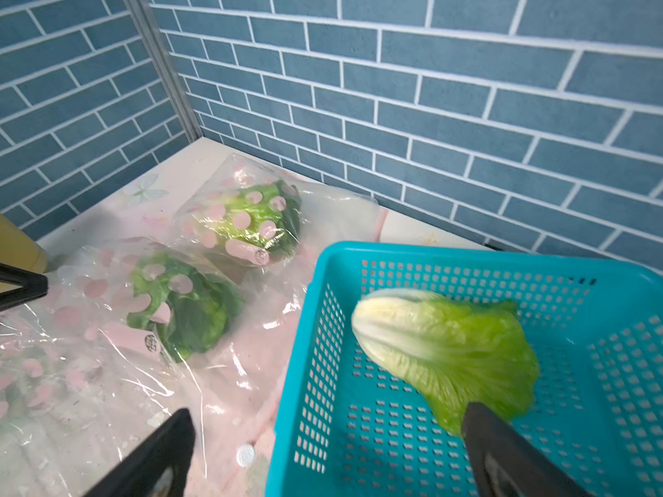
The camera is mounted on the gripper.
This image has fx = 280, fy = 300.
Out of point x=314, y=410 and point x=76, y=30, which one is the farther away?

Point x=76, y=30.

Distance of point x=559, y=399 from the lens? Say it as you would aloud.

Thirty-one centimetres.

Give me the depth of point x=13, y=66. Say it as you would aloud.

Forty-nine centimetres.

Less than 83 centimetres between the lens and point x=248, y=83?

Yes.

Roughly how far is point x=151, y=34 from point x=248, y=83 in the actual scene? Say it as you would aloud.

Twenty-seven centimetres.

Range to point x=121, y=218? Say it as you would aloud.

Fifty-seven centimetres.

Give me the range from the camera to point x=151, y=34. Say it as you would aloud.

Sixty-two centimetres.

